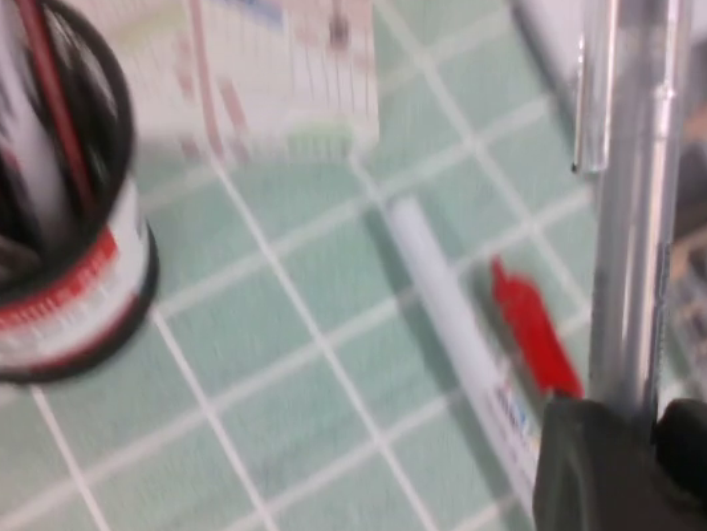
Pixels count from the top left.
**Question:** How far back from the lens is the point at (x=654, y=499) in inches? Roughly is fine. Write numbers in words.
**Answer:** Three inches.

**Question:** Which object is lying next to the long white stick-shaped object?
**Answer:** The small red object

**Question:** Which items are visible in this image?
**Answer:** Round container with sticks, white stick-shaped object, small red object, printed paper, gripper

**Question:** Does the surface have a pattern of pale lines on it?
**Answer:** Yes, the surface has a pattern of pale lines.

**Question:** closer one? the slim grey-silver pen at (x=633, y=191) / the pen holder at (x=32, y=252)
**Answer:** The slim grey-silver pen.

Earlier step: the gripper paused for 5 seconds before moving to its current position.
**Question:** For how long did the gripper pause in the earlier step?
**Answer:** The gripper paused for 5 seconds.

